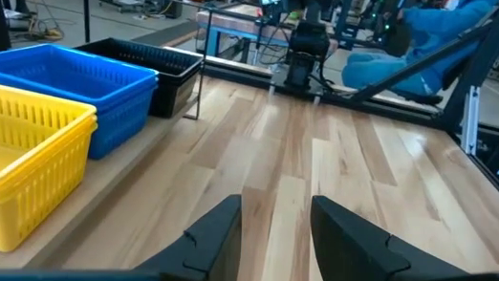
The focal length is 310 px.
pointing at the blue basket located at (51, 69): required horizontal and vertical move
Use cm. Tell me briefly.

Go 26.0 centimetres left and 2.8 centimetres up.

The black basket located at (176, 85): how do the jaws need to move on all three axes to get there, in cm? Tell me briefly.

Move 11.0 centimetres left, 0.6 centimetres up and 30.5 centimetres forward.

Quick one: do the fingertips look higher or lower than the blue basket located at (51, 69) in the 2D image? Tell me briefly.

The fingertips are lower in the 2D image.

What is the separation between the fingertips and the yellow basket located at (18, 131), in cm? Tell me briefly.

roughly 28.4 centimetres

